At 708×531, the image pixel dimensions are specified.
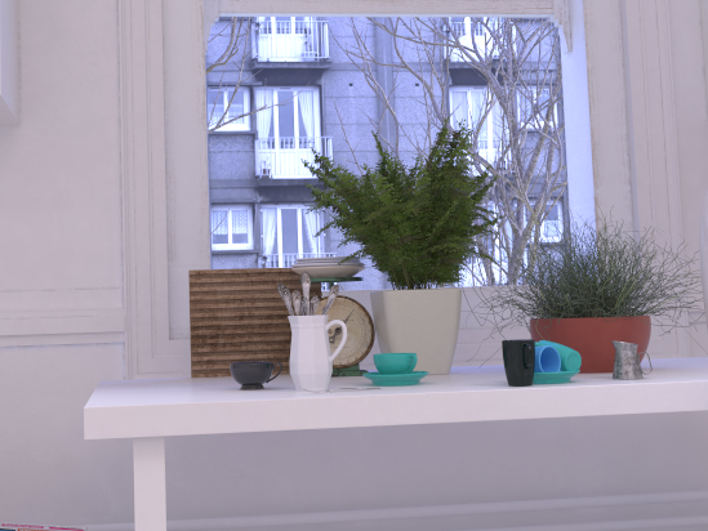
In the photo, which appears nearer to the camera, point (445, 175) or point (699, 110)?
point (445, 175)

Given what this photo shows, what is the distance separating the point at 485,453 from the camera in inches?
116

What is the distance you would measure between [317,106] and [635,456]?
3683 mm

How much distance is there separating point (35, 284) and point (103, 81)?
0.53m

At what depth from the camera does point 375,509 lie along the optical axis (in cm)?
282

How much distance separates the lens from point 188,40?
9.45 ft

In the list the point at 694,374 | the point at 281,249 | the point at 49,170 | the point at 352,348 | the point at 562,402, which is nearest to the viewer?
the point at 562,402

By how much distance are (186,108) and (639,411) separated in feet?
4.73

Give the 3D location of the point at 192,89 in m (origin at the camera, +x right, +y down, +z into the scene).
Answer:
(-0.41, -0.45, 2.88)

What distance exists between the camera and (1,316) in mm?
2713

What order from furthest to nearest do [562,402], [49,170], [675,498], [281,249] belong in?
[281,249] → [675,498] → [49,170] → [562,402]

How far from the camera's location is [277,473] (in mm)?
2839

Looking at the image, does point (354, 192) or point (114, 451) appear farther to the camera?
point (114, 451)

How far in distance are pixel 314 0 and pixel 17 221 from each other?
38.6 inches

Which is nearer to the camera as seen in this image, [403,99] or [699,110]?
[699,110]

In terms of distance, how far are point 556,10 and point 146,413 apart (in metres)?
1.89

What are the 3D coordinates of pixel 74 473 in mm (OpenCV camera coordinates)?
(-673, 500, 2748)

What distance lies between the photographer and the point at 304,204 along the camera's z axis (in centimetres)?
627

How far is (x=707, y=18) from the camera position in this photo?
10.1 ft

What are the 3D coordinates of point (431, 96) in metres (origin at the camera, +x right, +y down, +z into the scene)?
(0.33, -0.73, 4.88)

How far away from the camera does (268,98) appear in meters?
6.26

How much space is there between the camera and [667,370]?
2272 millimetres

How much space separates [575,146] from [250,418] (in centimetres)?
166
